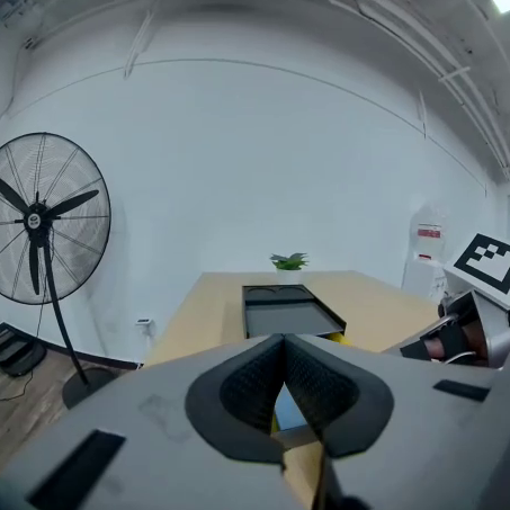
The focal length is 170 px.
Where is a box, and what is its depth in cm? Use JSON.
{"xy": [282, 309], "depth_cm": 41.0}
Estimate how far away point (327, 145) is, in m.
0.977
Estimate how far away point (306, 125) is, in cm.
92.6
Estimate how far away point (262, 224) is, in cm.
94.7
